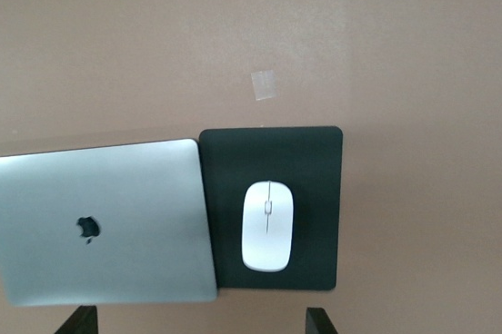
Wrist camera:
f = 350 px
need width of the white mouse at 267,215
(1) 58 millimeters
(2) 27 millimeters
(1) 58 millimeters

